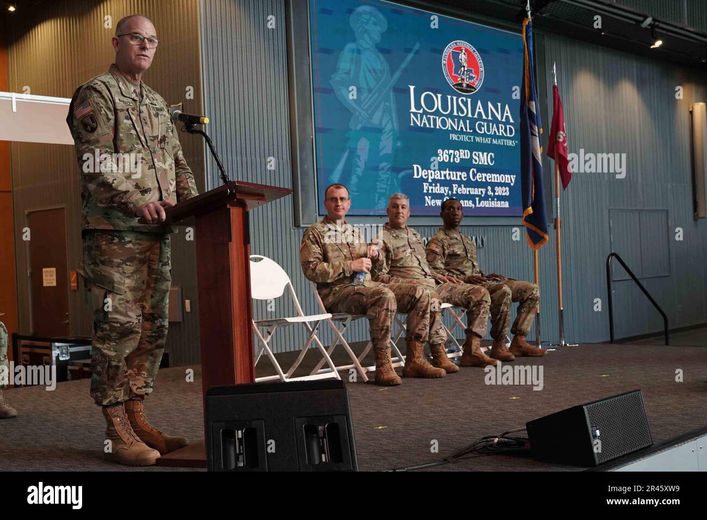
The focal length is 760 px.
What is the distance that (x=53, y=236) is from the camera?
8648mm

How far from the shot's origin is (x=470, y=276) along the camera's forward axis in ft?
20.6

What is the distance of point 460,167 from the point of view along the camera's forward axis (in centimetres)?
897

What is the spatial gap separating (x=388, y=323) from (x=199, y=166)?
276cm

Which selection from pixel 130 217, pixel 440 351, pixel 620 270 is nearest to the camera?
pixel 130 217

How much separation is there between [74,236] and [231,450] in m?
6.95

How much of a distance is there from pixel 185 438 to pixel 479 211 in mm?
6574

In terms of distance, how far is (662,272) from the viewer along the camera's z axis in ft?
40.3

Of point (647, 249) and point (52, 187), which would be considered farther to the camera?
point (647, 249)

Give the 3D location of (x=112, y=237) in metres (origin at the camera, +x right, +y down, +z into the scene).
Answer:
(-0.91, -0.08, 2.88)

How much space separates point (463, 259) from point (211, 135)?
256 centimetres

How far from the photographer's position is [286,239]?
291 inches

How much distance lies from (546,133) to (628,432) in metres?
8.16

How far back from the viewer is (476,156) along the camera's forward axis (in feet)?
30.2

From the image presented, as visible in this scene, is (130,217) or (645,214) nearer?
(130,217)

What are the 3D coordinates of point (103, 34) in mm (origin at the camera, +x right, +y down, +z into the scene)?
(-2612, -2357, 7953)

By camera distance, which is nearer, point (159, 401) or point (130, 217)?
point (130, 217)

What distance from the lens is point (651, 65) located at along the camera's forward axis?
12.4 metres

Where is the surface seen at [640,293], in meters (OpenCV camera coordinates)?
(4.45, 0.53, 11.81)

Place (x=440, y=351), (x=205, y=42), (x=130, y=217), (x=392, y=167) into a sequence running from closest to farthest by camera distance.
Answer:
(x=130, y=217) → (x=440, y=351) → (x=205, y=42) → (x=392, y=167)

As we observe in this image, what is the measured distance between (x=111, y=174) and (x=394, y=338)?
3.95 meters

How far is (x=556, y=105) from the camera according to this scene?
782cm

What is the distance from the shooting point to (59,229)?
28.1 feet
